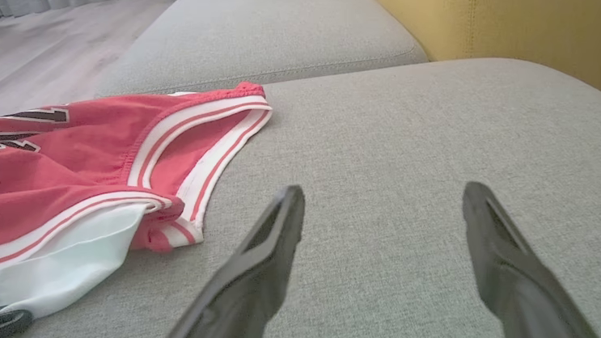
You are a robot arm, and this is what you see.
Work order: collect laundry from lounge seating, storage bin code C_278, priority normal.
Q1. Give me the depth of the spot at pixel column 49, row 265. No need to be exact.
A1. 25 cm

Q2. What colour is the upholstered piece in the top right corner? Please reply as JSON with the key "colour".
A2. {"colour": "yellow"}

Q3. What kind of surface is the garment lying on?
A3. It is lying on a padded, fabric-covered seat that looks like part of a sofa.

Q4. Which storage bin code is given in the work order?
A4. Bin code C_278

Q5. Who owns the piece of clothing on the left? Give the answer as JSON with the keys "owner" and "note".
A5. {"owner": null, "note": "The photo can't show who owns it."}

